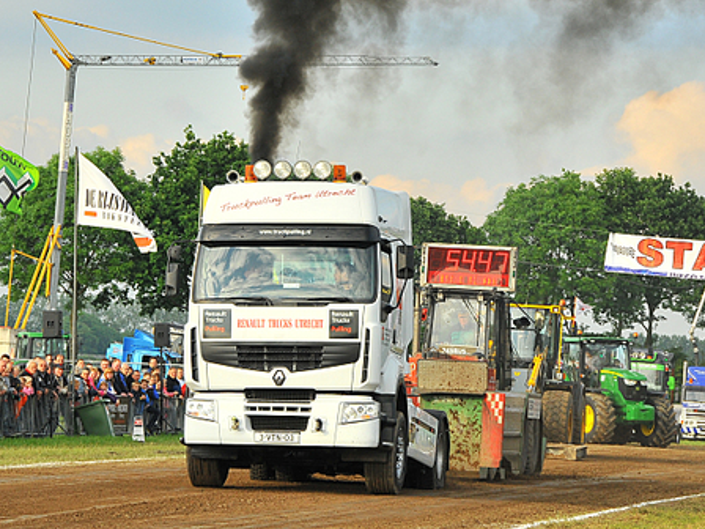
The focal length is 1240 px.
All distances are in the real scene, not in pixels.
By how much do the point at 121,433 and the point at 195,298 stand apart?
46.6 ft

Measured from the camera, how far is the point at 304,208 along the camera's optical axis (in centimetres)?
1561

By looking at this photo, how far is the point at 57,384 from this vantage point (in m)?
26.7

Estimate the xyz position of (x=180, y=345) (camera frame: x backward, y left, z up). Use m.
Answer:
(-56.78, 7.88, -3.71)

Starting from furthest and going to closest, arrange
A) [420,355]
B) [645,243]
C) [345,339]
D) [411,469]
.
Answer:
[645,243], [420,355], [411,469], [345,339]

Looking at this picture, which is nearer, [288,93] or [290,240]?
[290,240]

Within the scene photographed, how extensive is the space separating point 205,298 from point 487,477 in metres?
7.44

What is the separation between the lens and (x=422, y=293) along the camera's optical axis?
2149 cm

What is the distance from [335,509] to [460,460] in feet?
18.1

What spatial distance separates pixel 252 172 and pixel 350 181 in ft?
4.33

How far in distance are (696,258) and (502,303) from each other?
24671 mm

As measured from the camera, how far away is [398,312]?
16104 mm

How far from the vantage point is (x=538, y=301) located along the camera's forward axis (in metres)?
79.3

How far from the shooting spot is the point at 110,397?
2824 centimetres

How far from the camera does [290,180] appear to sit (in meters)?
16.5

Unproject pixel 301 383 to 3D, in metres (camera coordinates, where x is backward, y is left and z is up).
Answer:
(-14.89, 0.61, -1.43)

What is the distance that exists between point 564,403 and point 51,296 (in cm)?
1613

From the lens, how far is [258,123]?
2223 centimetres

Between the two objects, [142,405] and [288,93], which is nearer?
[288,93]

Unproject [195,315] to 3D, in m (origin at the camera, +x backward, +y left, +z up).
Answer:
(-15.20, 1.92, -0.63)

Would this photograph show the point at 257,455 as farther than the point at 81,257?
No

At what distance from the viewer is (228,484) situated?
57.8 ft

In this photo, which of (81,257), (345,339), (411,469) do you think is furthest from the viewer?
(81,257)
